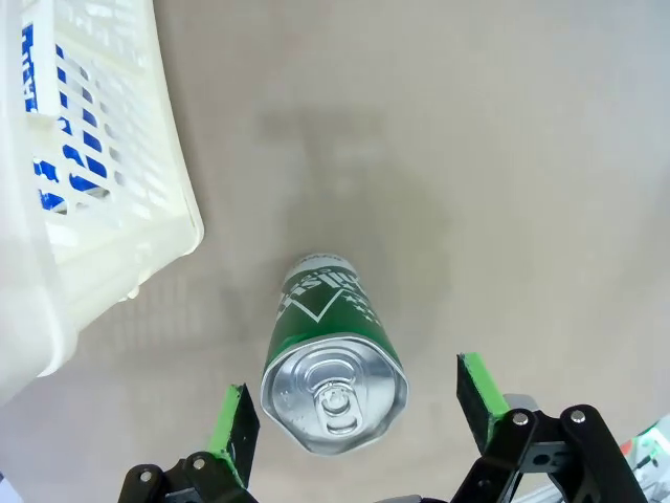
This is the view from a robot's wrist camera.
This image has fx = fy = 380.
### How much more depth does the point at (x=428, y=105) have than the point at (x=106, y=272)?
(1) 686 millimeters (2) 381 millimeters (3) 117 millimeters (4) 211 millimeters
3

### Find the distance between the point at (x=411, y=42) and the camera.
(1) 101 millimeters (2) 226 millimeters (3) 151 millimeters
2

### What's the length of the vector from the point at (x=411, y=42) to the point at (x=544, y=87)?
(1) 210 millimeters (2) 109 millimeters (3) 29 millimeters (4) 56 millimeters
2

